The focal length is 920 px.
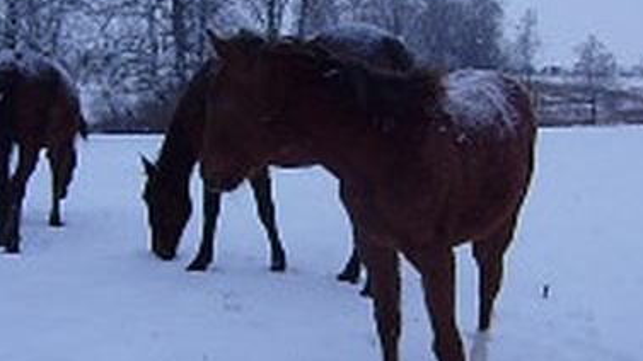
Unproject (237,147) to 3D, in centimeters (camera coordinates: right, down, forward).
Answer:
(-39, -16, 432)

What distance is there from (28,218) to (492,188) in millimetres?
7636

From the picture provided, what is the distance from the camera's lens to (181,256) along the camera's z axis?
28.7ft

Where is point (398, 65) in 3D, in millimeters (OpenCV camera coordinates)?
(596, -894, 7119)

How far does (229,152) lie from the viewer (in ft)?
14.2

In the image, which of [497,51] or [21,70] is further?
[497,51]

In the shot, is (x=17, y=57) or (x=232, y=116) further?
(x=17, y=57)

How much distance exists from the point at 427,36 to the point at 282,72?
60697 mm

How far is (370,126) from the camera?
169 inches

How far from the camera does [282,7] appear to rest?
30.7m

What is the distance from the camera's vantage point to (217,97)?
14.2ft

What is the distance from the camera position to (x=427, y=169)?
4276mm

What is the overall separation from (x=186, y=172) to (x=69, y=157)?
284 cm

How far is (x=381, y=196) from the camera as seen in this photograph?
4264 mm

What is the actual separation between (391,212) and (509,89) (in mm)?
1915

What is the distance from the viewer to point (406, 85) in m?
4.38

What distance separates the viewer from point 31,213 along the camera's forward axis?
37.6ft

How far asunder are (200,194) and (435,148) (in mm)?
9049

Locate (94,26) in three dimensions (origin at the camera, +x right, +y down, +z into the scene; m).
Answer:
(-7.37, -5.02, 29.99)

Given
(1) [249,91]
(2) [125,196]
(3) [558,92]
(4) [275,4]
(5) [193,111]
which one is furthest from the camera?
(3) [558,92]

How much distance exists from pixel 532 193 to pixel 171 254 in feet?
27.6

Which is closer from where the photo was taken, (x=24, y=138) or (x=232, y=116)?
(x=232, y=116)

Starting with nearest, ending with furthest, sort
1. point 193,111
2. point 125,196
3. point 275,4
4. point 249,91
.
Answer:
point 249,91
point 193,111
point 125,196
point 275,4
